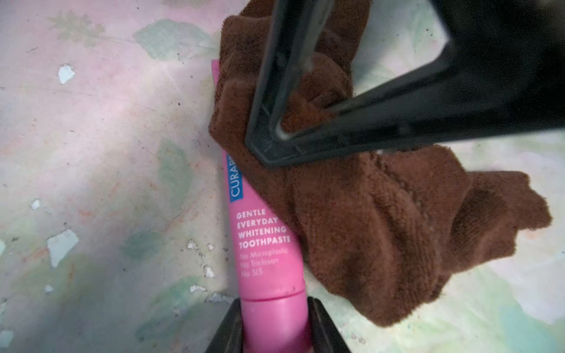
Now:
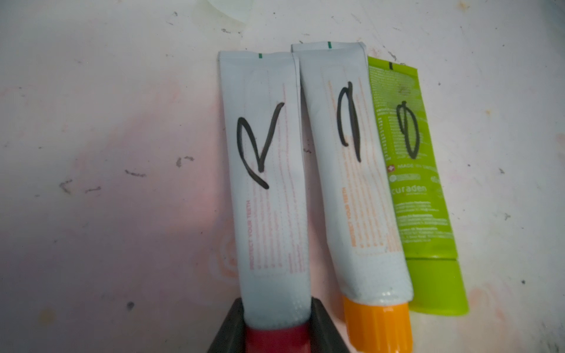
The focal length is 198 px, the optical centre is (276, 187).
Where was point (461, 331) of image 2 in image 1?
out of view
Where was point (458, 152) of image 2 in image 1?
out of view
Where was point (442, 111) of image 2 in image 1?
out of view
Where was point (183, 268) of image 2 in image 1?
out of view
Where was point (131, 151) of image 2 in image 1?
out of view
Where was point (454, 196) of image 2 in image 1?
out of view
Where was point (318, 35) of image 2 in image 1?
out of view
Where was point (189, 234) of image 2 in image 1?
out of view
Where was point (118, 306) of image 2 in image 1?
out of view
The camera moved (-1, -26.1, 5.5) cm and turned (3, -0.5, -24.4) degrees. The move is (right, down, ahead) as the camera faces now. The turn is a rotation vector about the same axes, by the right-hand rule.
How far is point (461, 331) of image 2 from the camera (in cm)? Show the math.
In image 1: out of view, so can't triangulate
Depth ≈ 11.3 cm
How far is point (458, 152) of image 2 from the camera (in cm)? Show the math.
In image 1: out of view, so can't triangulate
Depth ≈ 13.9 cm
